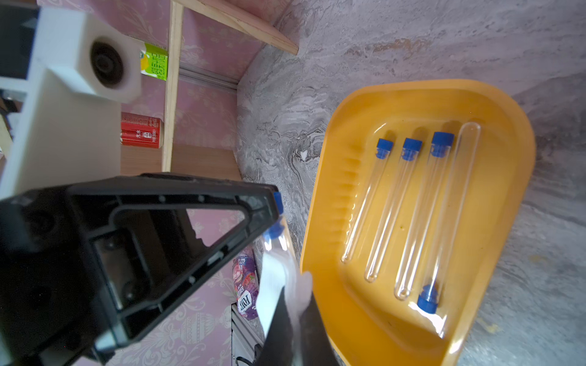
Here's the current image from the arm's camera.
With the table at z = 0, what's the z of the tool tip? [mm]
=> Around 171 millimeters.
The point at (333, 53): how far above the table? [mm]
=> Around 0 millimeters.
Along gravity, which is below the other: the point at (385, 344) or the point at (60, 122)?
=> The point at (385, 344).
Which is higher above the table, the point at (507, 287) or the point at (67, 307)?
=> The point at (67, 307).
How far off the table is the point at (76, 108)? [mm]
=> Around 258 millimeters.
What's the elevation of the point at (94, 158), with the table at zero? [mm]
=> Around 253 millimeters.
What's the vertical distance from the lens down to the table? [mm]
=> Around 225 millimeters.
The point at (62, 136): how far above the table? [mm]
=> Around 262 millimeters.
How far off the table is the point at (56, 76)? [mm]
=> Around 263 millimeters.
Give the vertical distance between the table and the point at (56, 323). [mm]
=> Around 254 millimeters.
